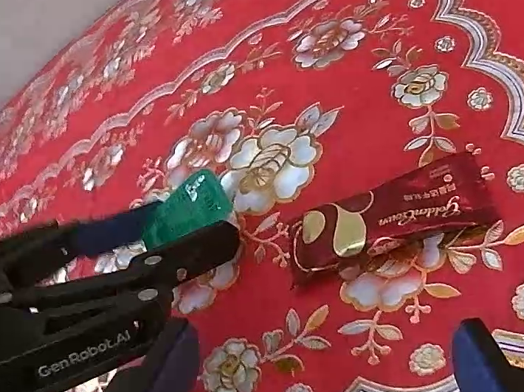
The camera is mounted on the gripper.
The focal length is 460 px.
Tell me how far into the scene the dark red candy bar at x=438, y=197 sits, measured from the camera. I need it in centimetres. Round it.
17
Sanity check: how long is the dark red candy bar at x=438, y=197 really, in centimetres? Round it.
8
